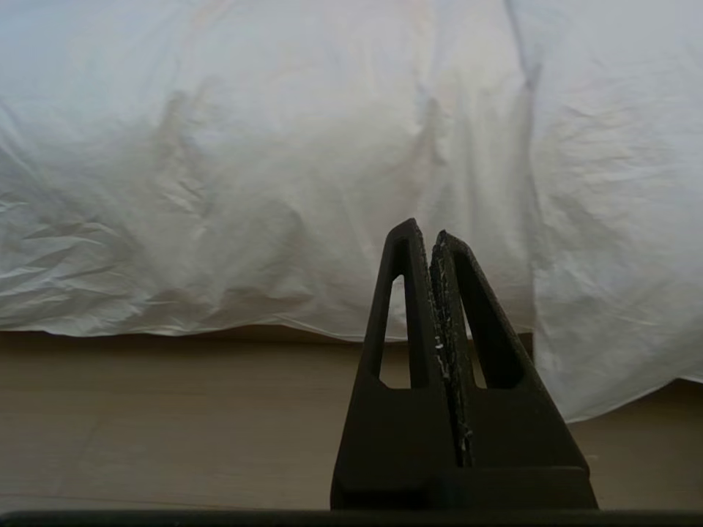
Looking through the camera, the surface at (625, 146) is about 462 mm away.
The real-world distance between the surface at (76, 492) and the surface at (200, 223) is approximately 544 mm.
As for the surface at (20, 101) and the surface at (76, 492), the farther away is the surface at (76, 492).
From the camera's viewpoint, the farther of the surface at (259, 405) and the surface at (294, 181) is the surface at (259, 405).
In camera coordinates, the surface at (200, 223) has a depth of 636 mm.
